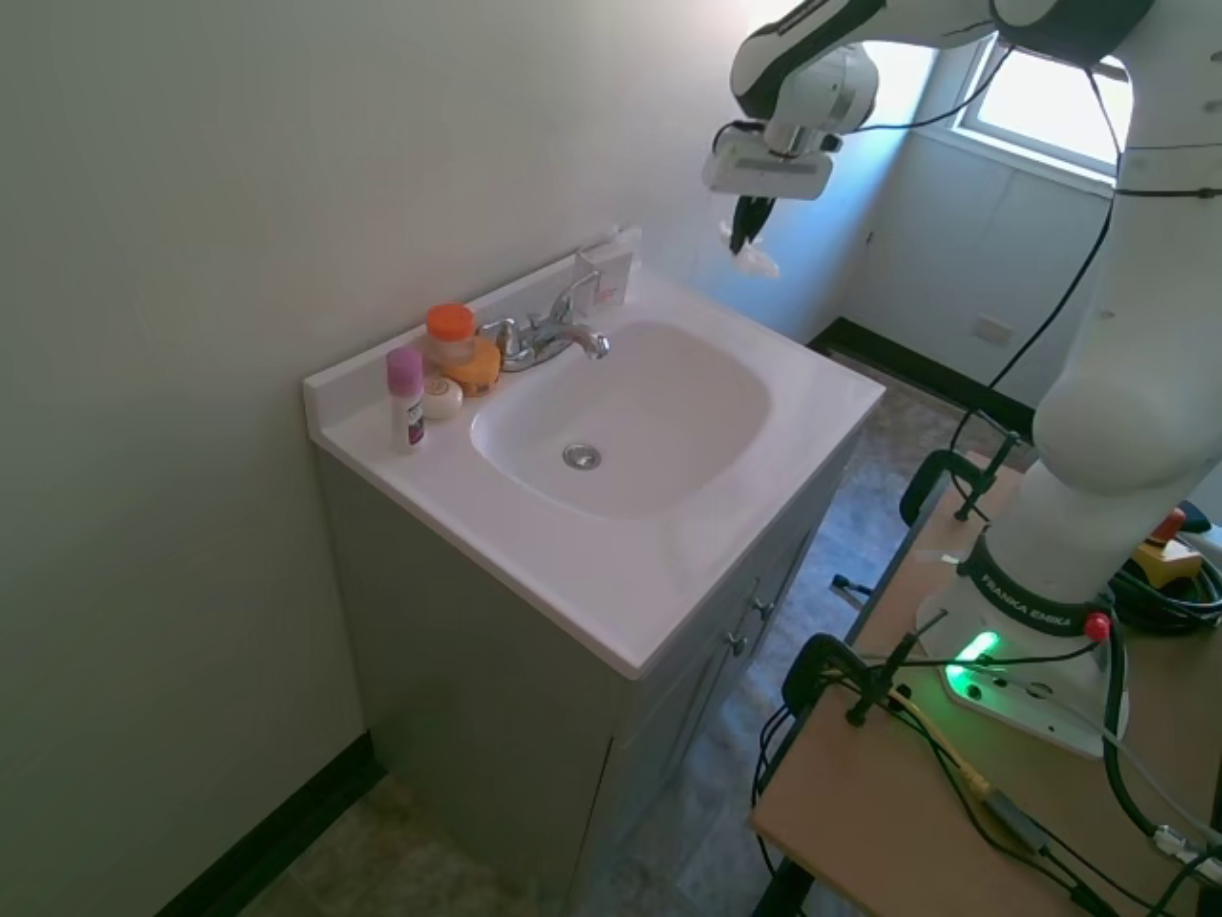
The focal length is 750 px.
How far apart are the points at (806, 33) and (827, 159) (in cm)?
30.0
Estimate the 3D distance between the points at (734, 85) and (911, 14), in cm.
23.6
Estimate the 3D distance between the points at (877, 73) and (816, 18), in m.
0.155
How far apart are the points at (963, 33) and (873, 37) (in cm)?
8.4
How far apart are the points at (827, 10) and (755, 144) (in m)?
0.265
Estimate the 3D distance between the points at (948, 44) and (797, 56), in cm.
15.1
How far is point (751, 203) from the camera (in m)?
1.098
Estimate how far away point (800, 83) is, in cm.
86.6
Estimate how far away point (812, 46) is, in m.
0.784
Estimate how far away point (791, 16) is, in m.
0.811
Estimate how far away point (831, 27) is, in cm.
75.6
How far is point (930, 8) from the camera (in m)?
0.692
